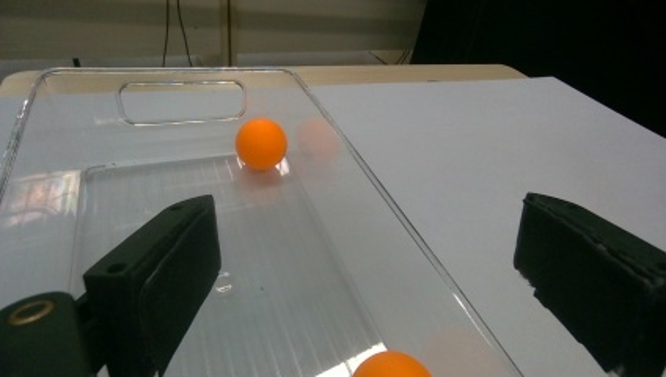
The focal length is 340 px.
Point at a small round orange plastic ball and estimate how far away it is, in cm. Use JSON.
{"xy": [259, 137], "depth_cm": 26.1}
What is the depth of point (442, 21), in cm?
136.1
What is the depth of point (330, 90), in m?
0.420
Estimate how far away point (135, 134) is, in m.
0.259
